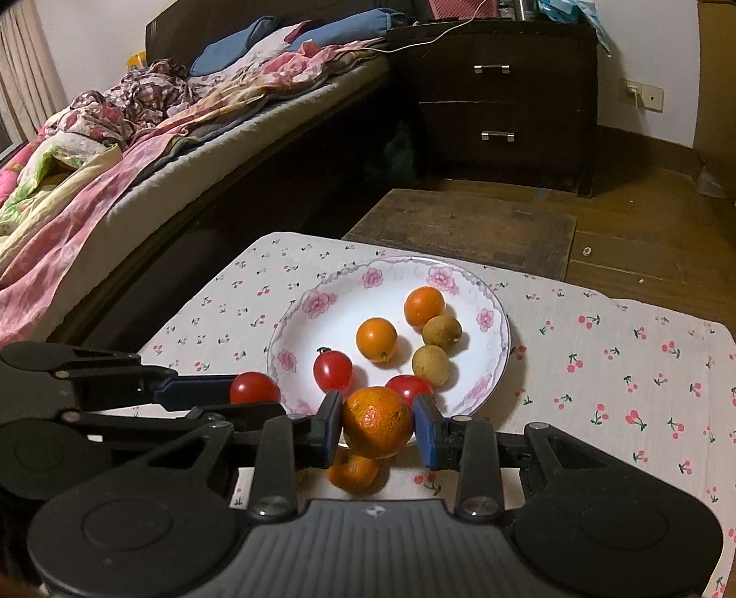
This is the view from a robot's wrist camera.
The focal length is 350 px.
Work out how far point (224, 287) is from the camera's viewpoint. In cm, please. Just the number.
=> 41
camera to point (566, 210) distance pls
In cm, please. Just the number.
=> 83
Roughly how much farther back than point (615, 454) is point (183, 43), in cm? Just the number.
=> 93
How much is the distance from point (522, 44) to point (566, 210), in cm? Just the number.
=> 46
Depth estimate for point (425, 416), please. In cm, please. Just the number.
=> 11
